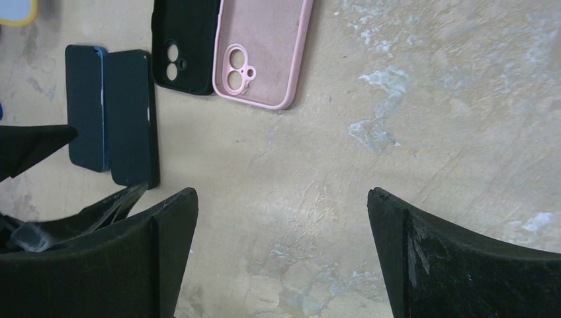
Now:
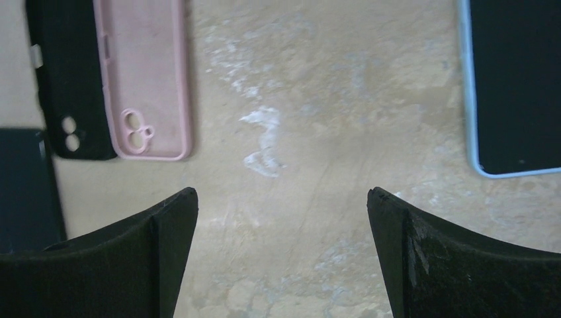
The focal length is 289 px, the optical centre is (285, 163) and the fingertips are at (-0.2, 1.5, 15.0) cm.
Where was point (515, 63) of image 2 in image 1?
out of view
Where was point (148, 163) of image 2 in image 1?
[241, 107]
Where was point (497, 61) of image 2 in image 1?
out of view
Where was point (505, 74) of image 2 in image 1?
out of view
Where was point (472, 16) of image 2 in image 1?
out of view
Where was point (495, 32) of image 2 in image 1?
out of view
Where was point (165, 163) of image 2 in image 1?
[258, 111]
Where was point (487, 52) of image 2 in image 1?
out of view
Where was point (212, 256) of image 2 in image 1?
[281, 224]
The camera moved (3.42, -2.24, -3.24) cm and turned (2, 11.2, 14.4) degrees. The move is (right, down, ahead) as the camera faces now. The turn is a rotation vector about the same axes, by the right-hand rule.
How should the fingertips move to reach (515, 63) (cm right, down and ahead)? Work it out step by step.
Same point in image 1: out of view, so can't triangulate
Depth ≈ 18.3 cm
Right of the camera ≈ 14.8 cm
Down from the camera ≈ -6.4 cm
From the fingertips = (right, down, depth) - fingertips = (14.8, -6.4, 18.3) - (-0.2, 1.5, 15.0) = (15.0, -7.9, 3.3) cm
Between the fingers? no
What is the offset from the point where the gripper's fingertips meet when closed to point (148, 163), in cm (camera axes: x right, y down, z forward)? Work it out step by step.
Same point in image 1: (241, 107)
Lens distortion: small
With the camera's turn undone = (241, 107) rotated by (-2, -11.2, -14.4) degrees = (169, 135)
Parallax in y = 135 - 163 = -28 px
Pixels from centre = 135 - 163 = -28 px
Depth = (focal length × move down - pixels from centre × move ahead) / parallax = (289 × (-2.24) - (-28) × (-3.24)) / (-28) = (-647.36 - 90.72) / (-28) = -738.08 / (-28) = 26.4 cm
Right of the camera ≈ -12.7 cm
Down from the camera ≈ 0.0 cm
From the fingertips = (right, down, depth) - fingertips = (-12.7, 0.0, 26.4) - (-0.2, 1.5, 15.0) = (-12.5, -1.5, 11.4) cm
Between the fingers? no
